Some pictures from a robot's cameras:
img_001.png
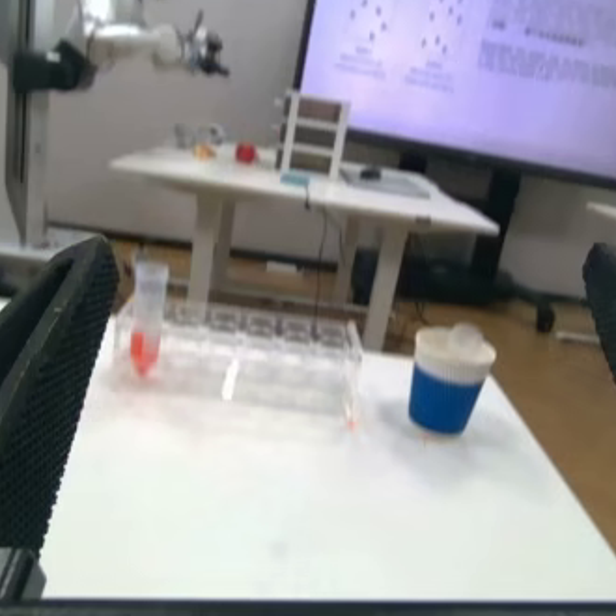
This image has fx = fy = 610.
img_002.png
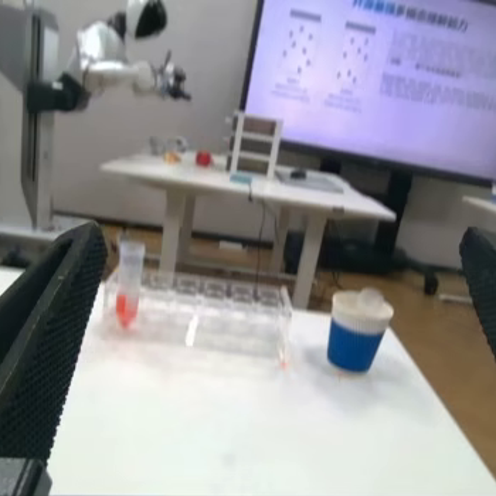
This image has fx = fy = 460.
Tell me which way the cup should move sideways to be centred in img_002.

Left.

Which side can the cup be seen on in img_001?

Right.

